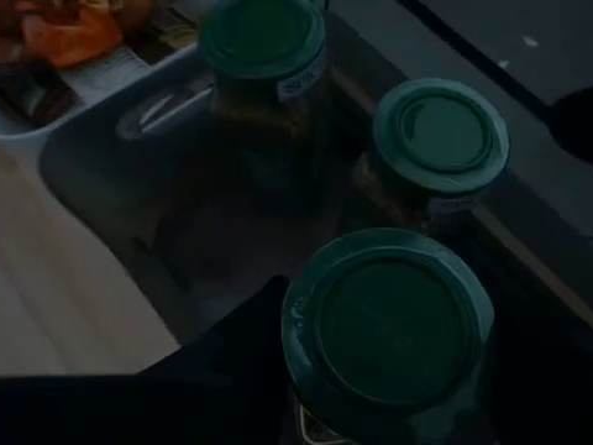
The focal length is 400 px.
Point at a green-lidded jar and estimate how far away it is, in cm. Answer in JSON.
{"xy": [387, 328], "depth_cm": 7.9}
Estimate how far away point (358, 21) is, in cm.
154.8
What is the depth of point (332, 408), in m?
0.075
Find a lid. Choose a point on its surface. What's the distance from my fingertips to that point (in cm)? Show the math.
Where the fingertips would meet: pixel (383, 292), depth ≈ 10.9 cm
Lid: pixel (316, 370), depth ≈ 7.7 cm
Ahead = object depth − fingertip depth = 7.7 − 10.9 = -3.2 cm
Right of the fingertips ≈ -1.6 cm
Down from the fingertips ≈ 1.0 cm
Distance = √(ahead² + right² + down²) = √((-3.2)² + (-1.6)² + 1.0²) = 3.7 cm
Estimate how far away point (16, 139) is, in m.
0.148
